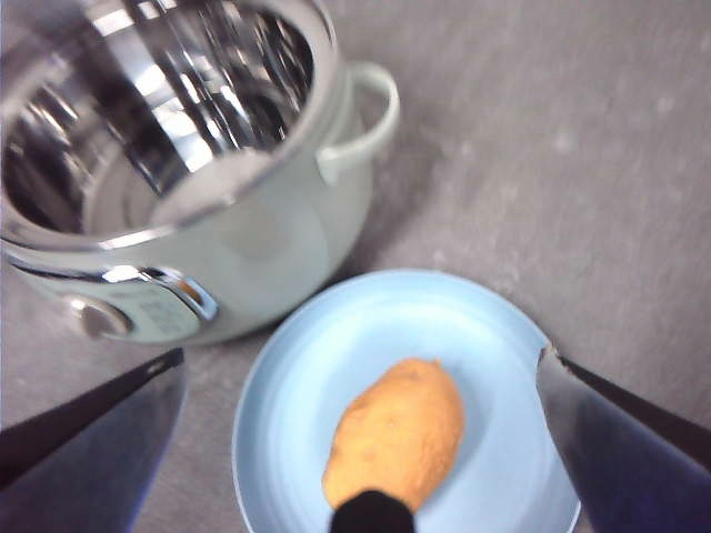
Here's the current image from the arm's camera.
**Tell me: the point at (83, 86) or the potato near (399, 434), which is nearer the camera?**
potato near (399, 434)

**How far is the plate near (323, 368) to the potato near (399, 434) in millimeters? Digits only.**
95

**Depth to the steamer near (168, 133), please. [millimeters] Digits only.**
396

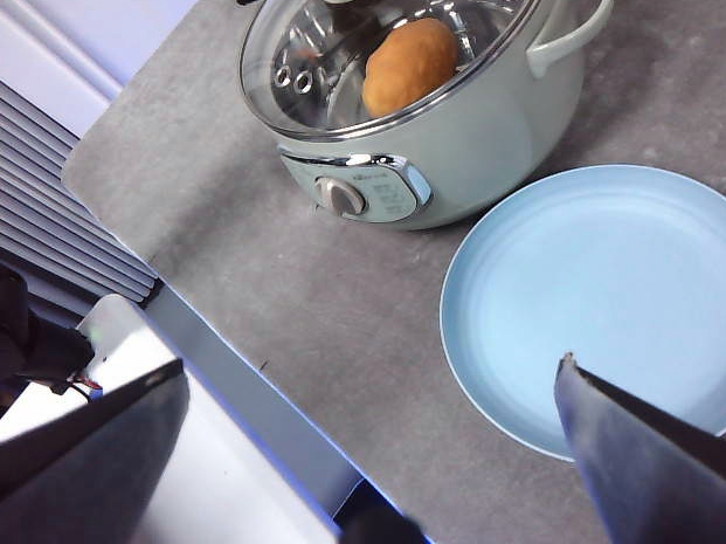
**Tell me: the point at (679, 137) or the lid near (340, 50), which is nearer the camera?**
point at (679, 137)

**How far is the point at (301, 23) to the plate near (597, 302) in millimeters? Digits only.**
324

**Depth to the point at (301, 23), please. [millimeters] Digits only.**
446

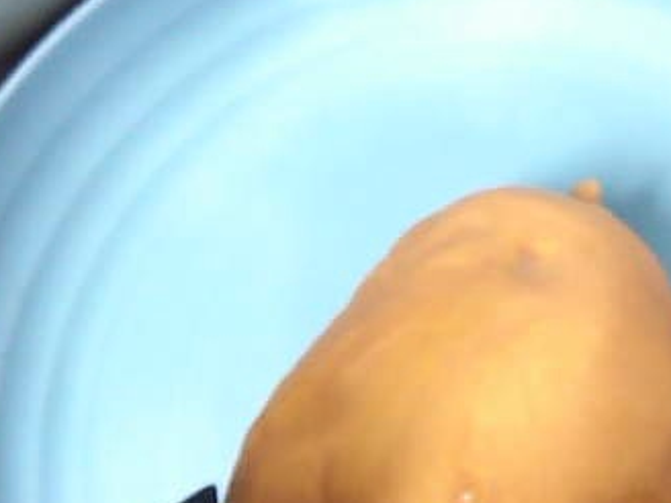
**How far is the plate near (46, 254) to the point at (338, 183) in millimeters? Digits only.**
55

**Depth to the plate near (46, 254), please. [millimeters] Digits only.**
178

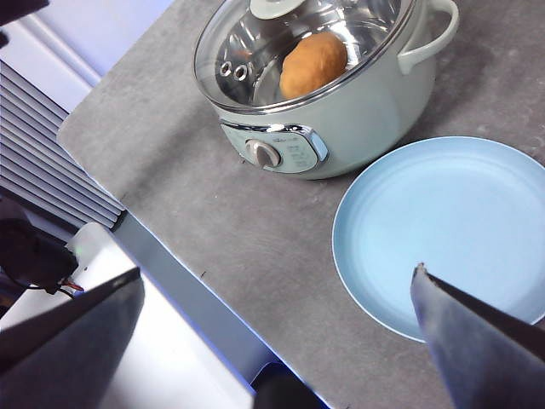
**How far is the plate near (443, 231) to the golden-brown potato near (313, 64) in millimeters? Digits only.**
212

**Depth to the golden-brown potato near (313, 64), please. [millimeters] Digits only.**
401

